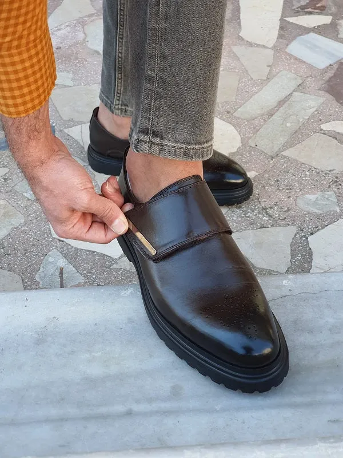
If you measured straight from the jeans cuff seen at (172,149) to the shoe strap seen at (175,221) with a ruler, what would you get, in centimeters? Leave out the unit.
8.5
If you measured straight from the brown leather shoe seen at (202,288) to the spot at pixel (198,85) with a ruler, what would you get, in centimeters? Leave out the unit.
23.5
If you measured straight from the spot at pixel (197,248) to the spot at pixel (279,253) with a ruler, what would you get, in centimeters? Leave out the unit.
31.9
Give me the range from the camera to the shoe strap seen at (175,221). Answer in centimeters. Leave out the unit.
94.5
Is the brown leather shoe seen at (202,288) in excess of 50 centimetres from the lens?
yes
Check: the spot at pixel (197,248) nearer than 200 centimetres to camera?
yes
